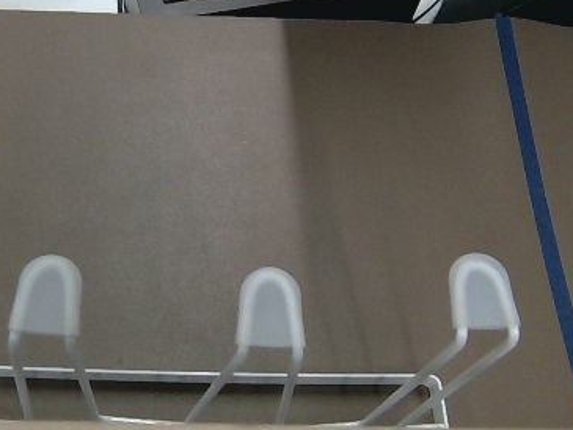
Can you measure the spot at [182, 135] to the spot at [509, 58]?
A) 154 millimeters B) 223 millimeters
B

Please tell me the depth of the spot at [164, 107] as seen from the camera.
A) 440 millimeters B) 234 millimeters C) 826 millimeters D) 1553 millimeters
A

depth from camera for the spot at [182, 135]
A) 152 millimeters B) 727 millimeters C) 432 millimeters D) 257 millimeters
C

